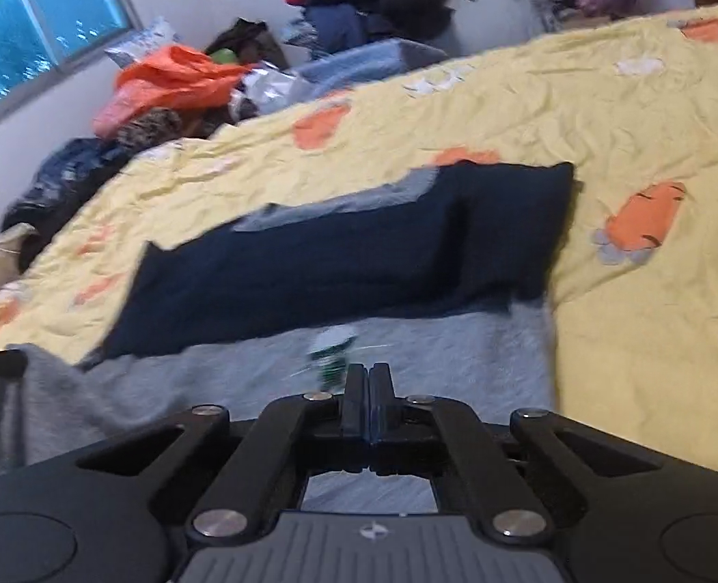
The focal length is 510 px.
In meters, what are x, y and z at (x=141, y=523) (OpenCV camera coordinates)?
(-0.027, 0.030, 0.055)

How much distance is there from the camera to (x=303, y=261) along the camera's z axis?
0.383 meters

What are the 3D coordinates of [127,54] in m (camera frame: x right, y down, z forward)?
(-1.137, -1.127, 2.094)

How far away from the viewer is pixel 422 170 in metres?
0.469

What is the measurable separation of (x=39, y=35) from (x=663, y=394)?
281.6 cm

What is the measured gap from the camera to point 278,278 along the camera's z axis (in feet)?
1.253

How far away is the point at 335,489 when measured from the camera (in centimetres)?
23.1

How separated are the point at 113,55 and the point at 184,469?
2.624 meters

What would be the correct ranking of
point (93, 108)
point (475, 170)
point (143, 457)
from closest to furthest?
point (143, 457)
point (475, 170)
point (93, 108)

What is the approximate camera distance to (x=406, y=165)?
0.500m

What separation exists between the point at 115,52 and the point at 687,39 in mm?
2428

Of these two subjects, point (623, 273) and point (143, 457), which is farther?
point (623, 273)

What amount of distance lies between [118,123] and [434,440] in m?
1.316

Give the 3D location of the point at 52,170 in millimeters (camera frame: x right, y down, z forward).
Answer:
(-809, -304, 1138)

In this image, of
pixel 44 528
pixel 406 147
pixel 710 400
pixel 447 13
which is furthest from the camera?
pixel 447 13

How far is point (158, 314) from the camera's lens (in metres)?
0.427

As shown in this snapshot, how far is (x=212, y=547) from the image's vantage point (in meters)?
0.054

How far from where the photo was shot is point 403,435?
0.306 ft

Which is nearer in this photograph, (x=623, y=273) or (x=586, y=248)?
(x=623, y=273)

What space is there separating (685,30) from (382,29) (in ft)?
4.364

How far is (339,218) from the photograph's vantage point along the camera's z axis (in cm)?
41.5

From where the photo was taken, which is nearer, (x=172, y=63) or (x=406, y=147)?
(x=406, y=147)

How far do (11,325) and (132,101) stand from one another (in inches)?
29.60
